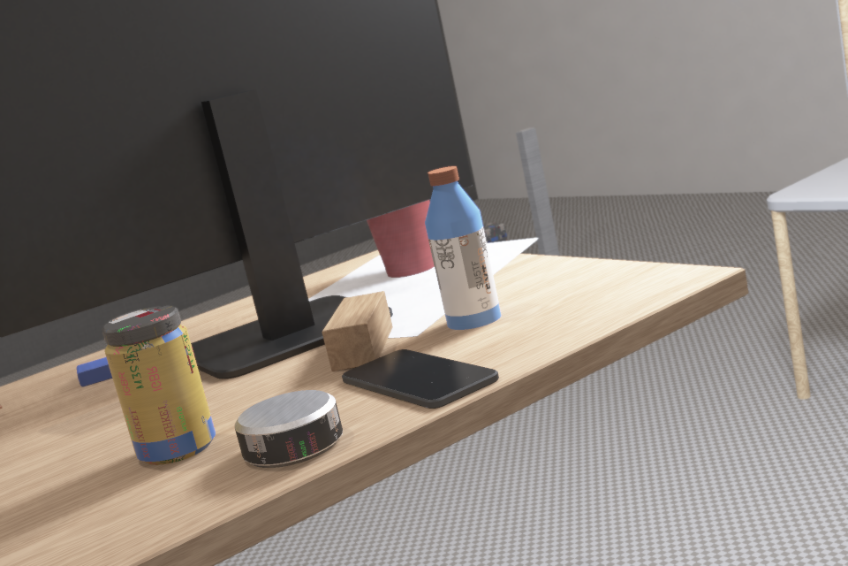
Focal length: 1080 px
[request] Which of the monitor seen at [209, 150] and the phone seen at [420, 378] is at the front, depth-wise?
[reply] the phone
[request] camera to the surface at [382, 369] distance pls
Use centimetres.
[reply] around 102.1 cm
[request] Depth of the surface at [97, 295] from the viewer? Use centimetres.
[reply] around 112.0 cm
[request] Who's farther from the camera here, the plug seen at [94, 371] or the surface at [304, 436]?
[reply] the plug seen at [94, 371]
